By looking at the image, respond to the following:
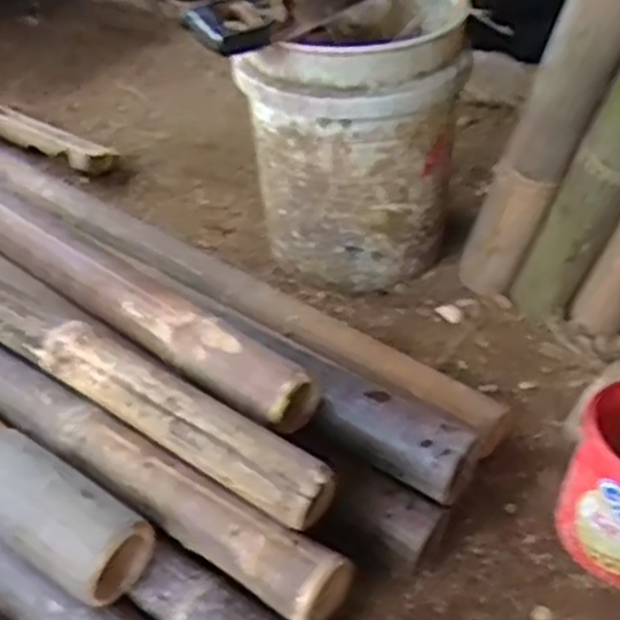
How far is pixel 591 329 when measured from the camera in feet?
3.65

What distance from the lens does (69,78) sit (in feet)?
5.52

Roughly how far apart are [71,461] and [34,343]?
0.14 meters

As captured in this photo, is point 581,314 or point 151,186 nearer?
point 581,314

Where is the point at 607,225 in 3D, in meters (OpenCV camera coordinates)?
(0.358, -0.102, 0.995)

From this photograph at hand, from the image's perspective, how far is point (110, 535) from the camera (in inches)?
27.88

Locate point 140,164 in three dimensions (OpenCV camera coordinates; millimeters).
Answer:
(-290, -249, 1432)

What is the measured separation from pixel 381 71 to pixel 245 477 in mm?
484

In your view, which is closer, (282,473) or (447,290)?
(282,473)

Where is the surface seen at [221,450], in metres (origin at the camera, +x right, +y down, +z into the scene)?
(-0.078, 0.125, 0.752)

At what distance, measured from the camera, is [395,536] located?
2.642ft

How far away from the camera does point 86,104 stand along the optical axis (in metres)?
1.61

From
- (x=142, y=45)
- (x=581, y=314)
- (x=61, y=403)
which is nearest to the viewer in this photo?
(x=61, y=403)

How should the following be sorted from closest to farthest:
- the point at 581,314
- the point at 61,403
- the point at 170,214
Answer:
the point at 61,403
the point at 581,314
the point at 170,214

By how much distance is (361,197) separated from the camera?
107.9cm

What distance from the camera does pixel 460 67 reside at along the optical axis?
39.12 inches

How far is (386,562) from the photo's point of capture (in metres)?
0.84

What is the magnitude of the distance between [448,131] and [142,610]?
0.67 metres

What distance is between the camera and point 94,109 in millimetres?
1591

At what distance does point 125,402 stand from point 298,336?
0.892ft

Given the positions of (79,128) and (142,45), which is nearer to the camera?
(79,128)

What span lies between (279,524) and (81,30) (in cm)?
140.6

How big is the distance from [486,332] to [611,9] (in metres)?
0.45
